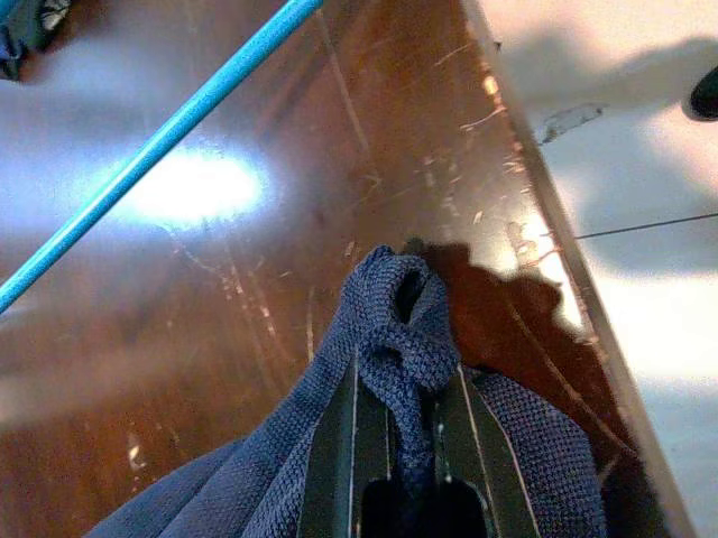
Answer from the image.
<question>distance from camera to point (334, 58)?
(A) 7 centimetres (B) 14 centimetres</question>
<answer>B</answer>
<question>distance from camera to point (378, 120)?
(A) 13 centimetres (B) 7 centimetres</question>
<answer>A</answer>
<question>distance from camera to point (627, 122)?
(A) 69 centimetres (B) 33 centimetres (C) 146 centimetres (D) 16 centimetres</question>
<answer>A</answer>
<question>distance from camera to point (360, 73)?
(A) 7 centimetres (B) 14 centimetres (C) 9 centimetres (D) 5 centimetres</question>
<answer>B</answer>
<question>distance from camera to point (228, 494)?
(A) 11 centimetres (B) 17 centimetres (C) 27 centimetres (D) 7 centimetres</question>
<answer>A</answer>
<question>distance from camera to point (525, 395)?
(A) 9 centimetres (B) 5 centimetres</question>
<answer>A</answer>
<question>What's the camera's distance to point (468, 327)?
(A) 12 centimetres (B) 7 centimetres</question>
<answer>A</answer>
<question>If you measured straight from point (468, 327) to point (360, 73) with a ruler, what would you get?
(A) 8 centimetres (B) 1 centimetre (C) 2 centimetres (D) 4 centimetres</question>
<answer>A</answer>
